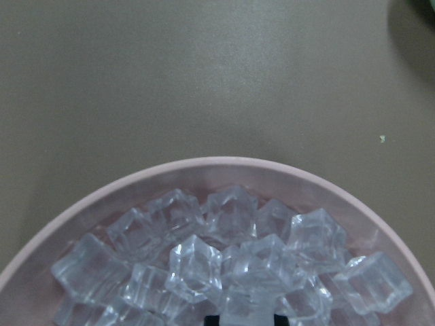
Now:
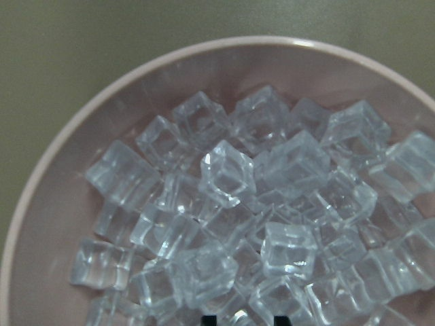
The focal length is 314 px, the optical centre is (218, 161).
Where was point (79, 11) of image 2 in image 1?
[14, 107]
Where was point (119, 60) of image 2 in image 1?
[60, 153]
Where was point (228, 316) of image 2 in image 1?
out of view
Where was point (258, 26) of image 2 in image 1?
[197, 111]
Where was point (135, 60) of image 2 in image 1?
[77, 152]
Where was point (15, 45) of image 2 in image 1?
out of view
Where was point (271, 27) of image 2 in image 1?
[210, 110]
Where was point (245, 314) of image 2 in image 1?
out of view
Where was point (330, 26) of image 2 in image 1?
[264, 105]
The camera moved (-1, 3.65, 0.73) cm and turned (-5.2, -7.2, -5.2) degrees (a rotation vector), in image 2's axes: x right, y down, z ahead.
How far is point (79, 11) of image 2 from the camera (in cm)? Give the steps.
In image 1: (14, 107)
Lens distortion: small
With the camera's turn undone = (14, 107) rotated by (5.2, 7.2, 5.2) degrees = (69, 66)
Disparity in y = 66 - 11 = 55 px
Pixels from centre = 66 - 161 = -95 px
Depth = (focal length · move down - pixels from centre · move ahead) / disparity = (314 · 3.65 - (-95) · 0.73) / 55 = (1146.1 - (-69.35)) / 55 = 1215.45 / 55 = 22.1 cm
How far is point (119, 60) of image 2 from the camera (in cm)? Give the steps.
In image 1: (60, 153)
Lens distortion: small
With the camera's turn undone = (60, 153) rotated by (5.2, 7.2, 5.2) degrees = (108, 114)
Disparity in y = 114 - 60 = 54 px
Pixels from centre = 114 - 161 = -47 px
Depth = (focal length · move down - pixels from centre · move ahead) / disparity = (314 · 3.65 - (-47) · 0.73) / 54 = (1146.1 - (-34.31)) / 54 = 1180.41 / 54 = 21.9 cm
